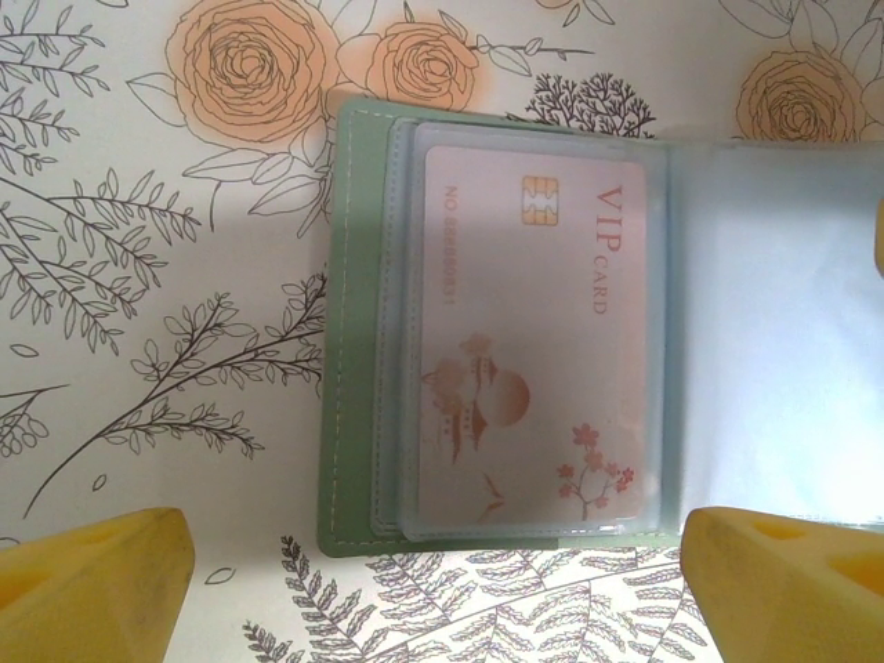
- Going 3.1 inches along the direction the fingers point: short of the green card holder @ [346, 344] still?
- No.
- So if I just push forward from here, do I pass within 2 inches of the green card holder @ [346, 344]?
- Yes.
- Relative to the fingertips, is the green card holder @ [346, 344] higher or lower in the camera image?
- Higher.
